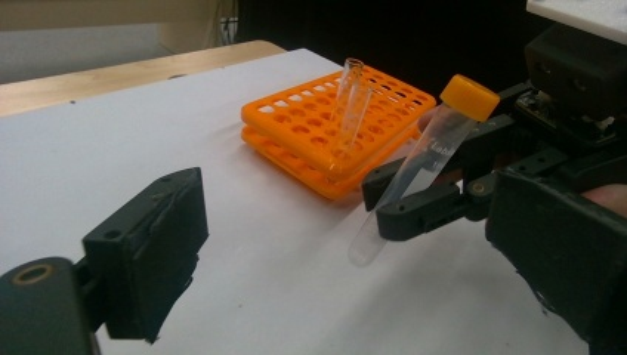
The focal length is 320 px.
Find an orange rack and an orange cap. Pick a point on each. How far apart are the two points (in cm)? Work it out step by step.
Orange rack: at (290, 129), depth ≈ 29.1 cm
Orange cap: at (465, 95), depth ≈ 12.3 cm
Difference across the image ≈ 8.0 cm
Depth difference = 29.1 - 12.3 = 16.8 cm
Distance = √(difference across the image² + depth difference²) = √(8.0² + 16.8²) = 18.6 cm
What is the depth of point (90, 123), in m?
0.312
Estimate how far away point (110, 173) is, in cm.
26.9
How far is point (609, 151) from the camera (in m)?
0.139
